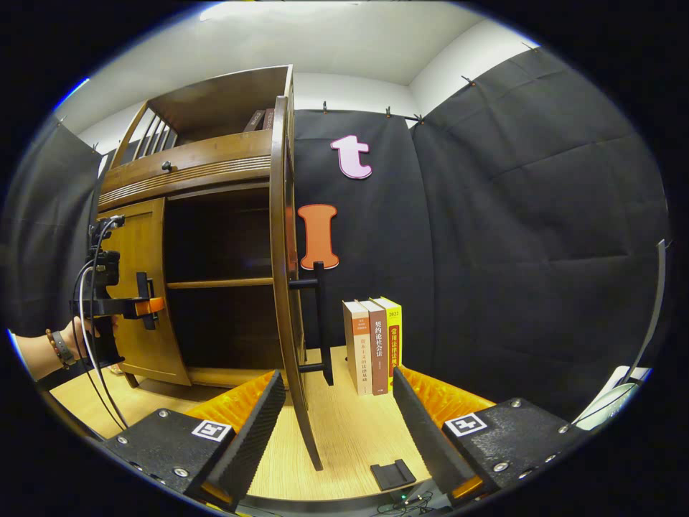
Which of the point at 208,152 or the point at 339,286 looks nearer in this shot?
the point at 208,152

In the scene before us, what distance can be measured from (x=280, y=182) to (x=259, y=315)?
28.94 inches

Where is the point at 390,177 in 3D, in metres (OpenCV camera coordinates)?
(0.233, -0.459, 1.067)

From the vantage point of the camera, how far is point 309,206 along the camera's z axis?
3.300 ft

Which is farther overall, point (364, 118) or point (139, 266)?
point (364, 118)

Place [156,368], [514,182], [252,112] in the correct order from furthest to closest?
[252,112] > [514,182] > [156,368]

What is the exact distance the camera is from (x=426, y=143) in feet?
3.505

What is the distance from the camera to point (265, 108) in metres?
0.723

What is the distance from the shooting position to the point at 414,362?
1.015 m

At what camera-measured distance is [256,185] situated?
1.488ft

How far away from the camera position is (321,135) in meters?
1.036

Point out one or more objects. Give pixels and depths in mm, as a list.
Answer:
- worktop [347, 431]: 375 mm

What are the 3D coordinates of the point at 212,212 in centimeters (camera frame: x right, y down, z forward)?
(-44.0, -17.7, 66.6)

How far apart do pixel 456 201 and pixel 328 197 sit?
0.591m

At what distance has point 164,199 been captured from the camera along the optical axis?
40.6 centimetres

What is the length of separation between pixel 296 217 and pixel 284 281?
2.891ft

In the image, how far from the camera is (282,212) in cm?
16.7

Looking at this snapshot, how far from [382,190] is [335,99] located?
3.783ft
